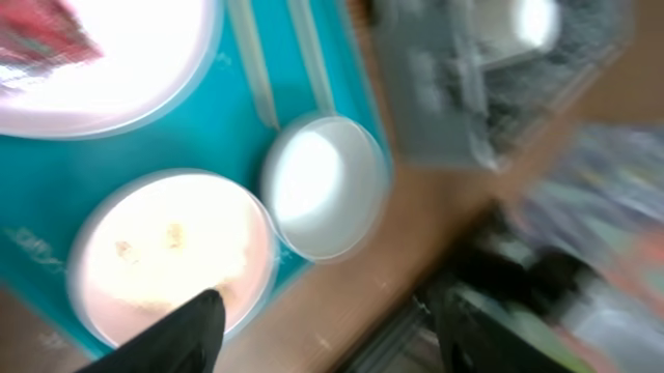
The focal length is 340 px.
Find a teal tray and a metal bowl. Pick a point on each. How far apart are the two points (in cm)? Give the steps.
Teal tray: pixel (211, 136), depth ≈ 25.9 cm
Metal bowl: pixel (326, 180), depth ≈ 33.1 cm
Difference in the image plane ≈ 9.3 cm
Depth difference = 33.1 − 25.9 = 7.2 cm
Distance = √(difference in the image plane² + depth difference²) = √(9.3² + 7.2²) = 11.8 cm
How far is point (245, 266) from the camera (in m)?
0.264
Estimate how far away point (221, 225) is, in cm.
25.7
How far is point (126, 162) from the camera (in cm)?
22.6
